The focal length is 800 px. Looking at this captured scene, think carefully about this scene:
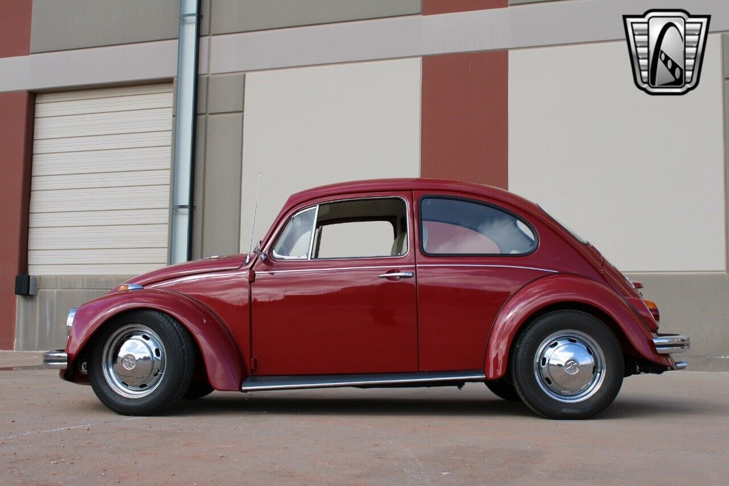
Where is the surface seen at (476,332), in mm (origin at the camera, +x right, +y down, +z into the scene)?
(751, 597, 5352)

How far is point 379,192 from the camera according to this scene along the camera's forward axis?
5770mm

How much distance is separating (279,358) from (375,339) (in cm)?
67

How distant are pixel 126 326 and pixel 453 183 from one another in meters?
2.50

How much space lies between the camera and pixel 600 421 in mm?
5238

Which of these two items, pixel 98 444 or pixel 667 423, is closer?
pixel 98 444

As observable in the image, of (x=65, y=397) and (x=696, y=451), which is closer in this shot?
(x=696, y=451)

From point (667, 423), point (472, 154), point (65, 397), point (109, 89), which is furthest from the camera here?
point (109, 89)

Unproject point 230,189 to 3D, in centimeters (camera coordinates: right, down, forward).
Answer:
(-218, -87, 1305)

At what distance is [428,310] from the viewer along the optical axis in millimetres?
5375

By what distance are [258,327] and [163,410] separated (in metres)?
0.85

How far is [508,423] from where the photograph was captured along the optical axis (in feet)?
17.1

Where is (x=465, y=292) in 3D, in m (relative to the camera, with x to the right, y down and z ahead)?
(0.67, 0.33, 5.37)

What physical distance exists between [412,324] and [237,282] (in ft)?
4.11

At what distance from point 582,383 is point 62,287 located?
35.7 feet

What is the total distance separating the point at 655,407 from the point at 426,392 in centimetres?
214

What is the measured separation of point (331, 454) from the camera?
4.07 m

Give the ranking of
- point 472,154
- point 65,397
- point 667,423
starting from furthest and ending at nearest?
point 472,154 > point 65,397 > point 667,423

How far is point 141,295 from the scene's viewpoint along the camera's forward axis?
5523 millimetres

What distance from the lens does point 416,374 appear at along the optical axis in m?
5.38

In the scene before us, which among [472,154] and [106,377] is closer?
[106,377]

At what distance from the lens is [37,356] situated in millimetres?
12609

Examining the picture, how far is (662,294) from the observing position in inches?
426
